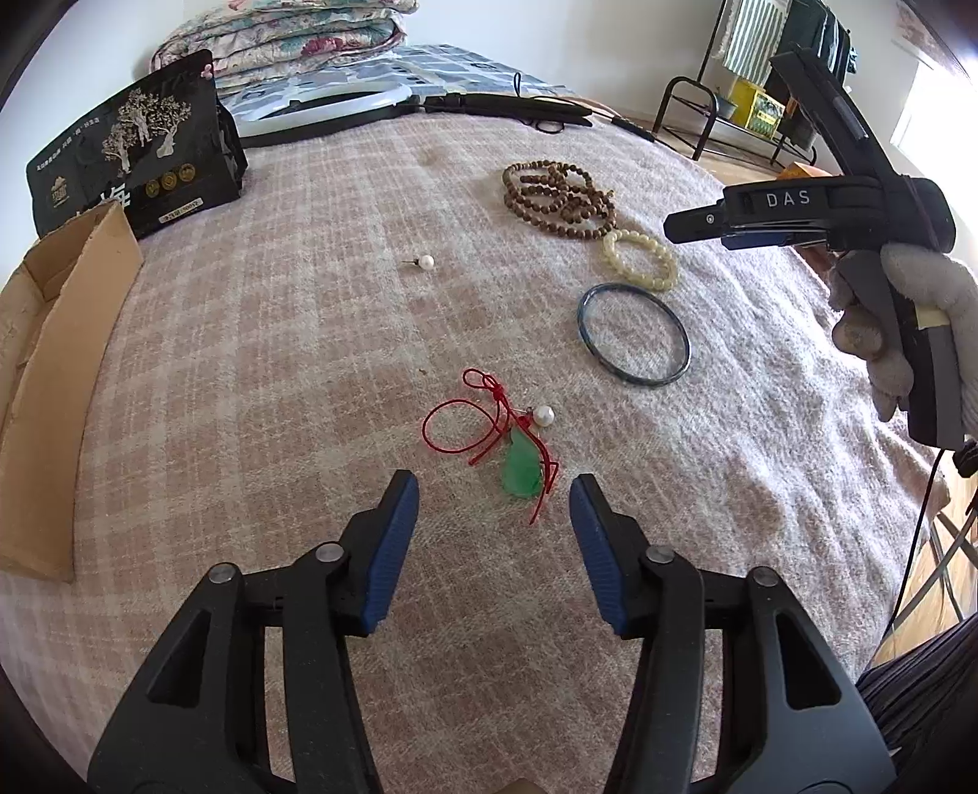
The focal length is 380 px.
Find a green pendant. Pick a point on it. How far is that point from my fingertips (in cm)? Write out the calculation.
Where the fingertips would meet: pixel (489, 484), depth ≈ 13.1 cm
Green pendant: pixel (521, 473), depth ≈ 14.8 cm
Ahead = object depth - fingertip depth = 14.8 - 13.1 = 1.7 cm
Right of the fingertips ≈ 1.3 cm
Down from the fingertips ≈ 0.0 cm
Total distance = sqrt(ahead^2 + right^2 + down^2) = sqrt(1.7^2 + 1.3^2 + 0.0^2) = 2.1 cm
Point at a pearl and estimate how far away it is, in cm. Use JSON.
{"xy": [544, 417], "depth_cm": 16.0}
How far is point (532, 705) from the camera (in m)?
0.098
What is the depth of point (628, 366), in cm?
18.4
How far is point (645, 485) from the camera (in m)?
0.150
